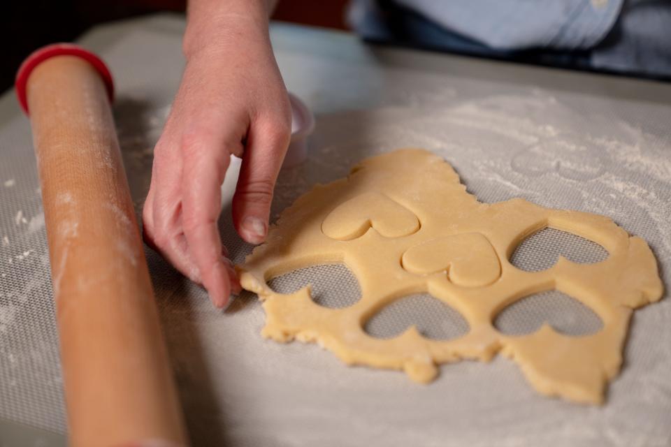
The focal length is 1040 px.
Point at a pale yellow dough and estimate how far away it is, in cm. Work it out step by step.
Location: (455, 267)
Opposite edges: (259, 246), (658, 299)
Apparent size = √((658 − 259)² + (299 − 246)²) = 403 px
Physical size ≈ 23.0 cm
Distance from the camera = focal length × physical size ÷ apparent size = 1040 × 23.0 ÷ 403 = 59.4 cm
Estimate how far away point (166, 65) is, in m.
0.867
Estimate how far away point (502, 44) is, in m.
0.809
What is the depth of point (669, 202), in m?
0.655
